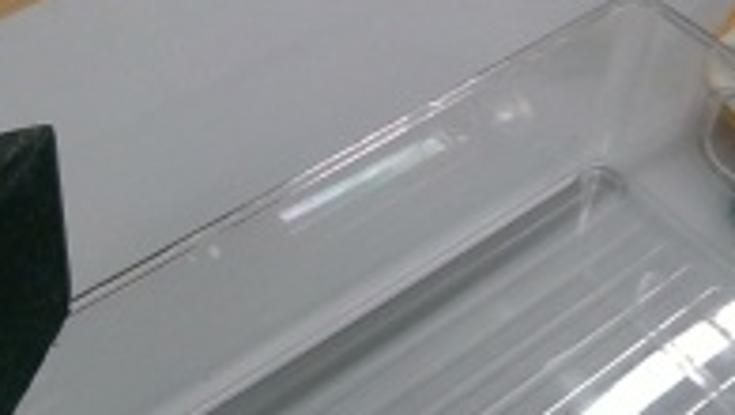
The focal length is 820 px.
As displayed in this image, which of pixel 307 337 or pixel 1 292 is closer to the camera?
pixel 1 292

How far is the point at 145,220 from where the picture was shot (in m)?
0.295

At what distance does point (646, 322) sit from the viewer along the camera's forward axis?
0.258 meters

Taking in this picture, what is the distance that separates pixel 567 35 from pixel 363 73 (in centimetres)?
12.0

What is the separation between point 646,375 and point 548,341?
0.029 meters

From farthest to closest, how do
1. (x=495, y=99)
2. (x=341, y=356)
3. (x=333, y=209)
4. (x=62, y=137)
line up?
(x=62, y=137) > (x=333, y=209) > (x=341, y=356) > (x=495, y=99)

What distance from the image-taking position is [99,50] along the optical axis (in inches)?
13.82

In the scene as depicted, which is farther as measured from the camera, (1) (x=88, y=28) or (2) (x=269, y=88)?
(1) (x=88, y=28)

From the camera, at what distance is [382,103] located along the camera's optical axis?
1.056 ft

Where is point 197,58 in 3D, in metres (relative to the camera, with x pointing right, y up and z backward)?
(-0.073, 0.064, -0.345)

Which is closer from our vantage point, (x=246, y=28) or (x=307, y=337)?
(x=307, y=337)

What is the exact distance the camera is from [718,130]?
0.291 m

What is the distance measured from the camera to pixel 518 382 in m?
0.249

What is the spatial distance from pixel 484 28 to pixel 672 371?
16.0cm

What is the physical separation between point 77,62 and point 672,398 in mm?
265

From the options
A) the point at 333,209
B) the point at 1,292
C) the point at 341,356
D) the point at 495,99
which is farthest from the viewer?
the point at 333,209

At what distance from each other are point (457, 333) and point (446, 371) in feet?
0.043

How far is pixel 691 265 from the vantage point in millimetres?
269

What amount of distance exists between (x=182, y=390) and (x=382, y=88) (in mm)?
141

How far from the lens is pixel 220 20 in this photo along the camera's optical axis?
1.176 ft

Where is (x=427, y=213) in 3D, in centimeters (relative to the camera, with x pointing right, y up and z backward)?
(2.0, -0.1, -28.8)

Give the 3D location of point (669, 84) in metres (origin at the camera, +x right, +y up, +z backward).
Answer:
(0.092, 0.038, -0.253)

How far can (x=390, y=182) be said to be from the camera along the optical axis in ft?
0.971
